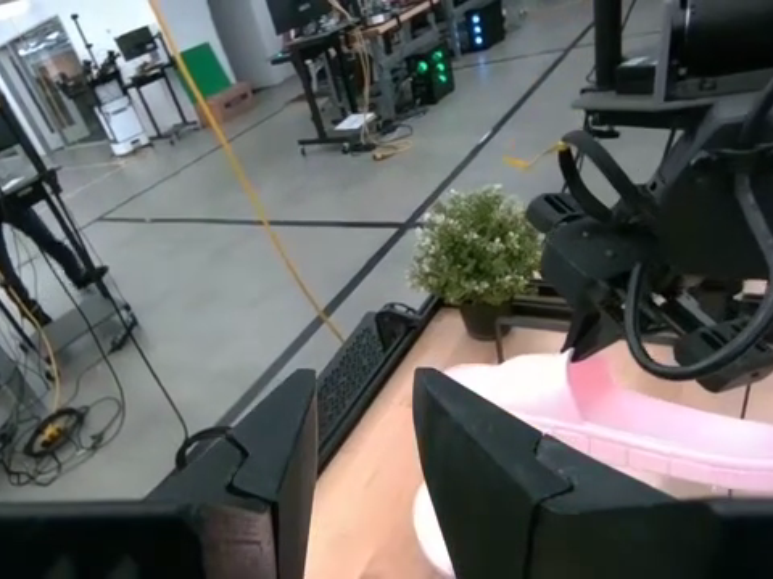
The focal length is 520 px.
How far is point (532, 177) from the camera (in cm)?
312.8
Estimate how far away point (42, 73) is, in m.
5.478
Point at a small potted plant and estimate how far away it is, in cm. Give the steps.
Pixel: (479, 246)
Opposite edges: (430, 213), (524, 294)
Size in pixels = √((524 − 430)² + (294 − 213)²) = 124 px
True size ≈ 16.0 cm
Depth = focal length × true size ÷ size in pixels = 520 × 16.0 ÷ 124 = 67.1 cm
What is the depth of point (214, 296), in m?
3.111
